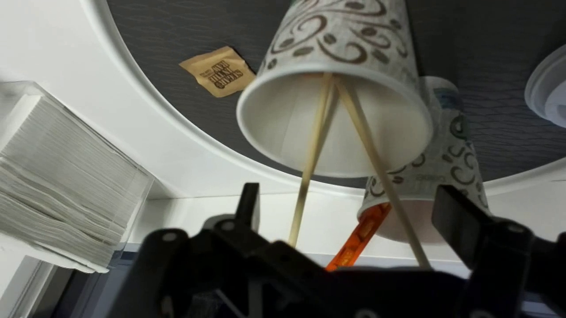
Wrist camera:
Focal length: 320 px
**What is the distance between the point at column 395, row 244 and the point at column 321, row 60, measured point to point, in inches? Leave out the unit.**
15.0

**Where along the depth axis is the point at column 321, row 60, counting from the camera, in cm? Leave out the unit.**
12.0

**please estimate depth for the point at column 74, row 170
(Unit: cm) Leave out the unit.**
48.6

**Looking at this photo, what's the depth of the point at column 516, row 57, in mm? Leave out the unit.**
223

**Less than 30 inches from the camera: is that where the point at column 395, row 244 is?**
Yep.

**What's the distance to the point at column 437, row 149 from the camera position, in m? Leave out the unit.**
0.210

